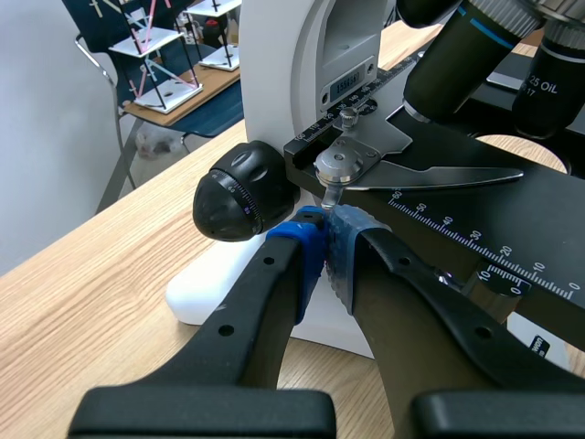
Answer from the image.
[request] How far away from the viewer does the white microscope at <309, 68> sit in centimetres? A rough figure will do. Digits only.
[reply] 17
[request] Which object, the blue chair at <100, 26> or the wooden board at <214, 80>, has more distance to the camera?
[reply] wooden board
